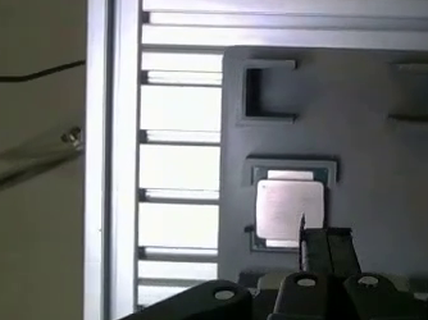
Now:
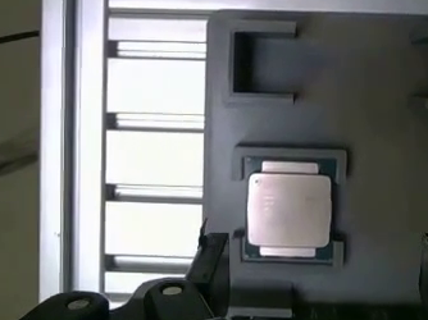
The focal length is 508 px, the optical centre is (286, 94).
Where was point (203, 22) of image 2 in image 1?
[219, 56]
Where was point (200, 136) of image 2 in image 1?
[217, 148]
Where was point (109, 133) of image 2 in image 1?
[142, 147]
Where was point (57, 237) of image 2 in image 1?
[98, 232]
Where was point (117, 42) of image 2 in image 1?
[148, 72]
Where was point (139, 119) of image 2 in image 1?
[166, 135]
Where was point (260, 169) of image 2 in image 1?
[266, 177]
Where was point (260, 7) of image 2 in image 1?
[267, 43]
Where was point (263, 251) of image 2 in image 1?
[268, 243]
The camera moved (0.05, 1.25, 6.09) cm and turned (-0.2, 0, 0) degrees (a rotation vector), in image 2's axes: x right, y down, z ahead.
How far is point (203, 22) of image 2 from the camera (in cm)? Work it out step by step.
Same point in image 1: (219, 56)
Lens distortion: small
With the camera's turn undone = (219, 56) rotated by (0.2, 0, 0) degrees = (219, 54)
Disparity in y = 54 − 22 = 32 px
Pixels from centre = 54 − 94 = -40 px
Depth = (focal length × move down − pixels from centre × move ahead) ÷ disparity = (508 × 1.25 − (-40) × 6.09) ÷ 32 = (635 − (-243.6)) ÷ 32 = 878.6 ÷ 32 = 27.5 cm
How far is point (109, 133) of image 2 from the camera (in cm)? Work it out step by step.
Same point in image 1: (142, 147)
Lens distortion: small
With the camera's turn undone = (142, 147) rotated by (0.2, 0, 0) degrees = (142, 145)
Disparity in x = 142 − 109 = 33 px
Pixels from centre = 142 − 286 = -144 px
Depth = (focal length × move right − pixels from centre × move ahead) ÷ disparity = (508 × 0.05 − (-144) × 6.09) ÷ 33 = (25.4 − (-876.96)) ÷ 33 = 902.36 ÷ 33 = 27.3 cm
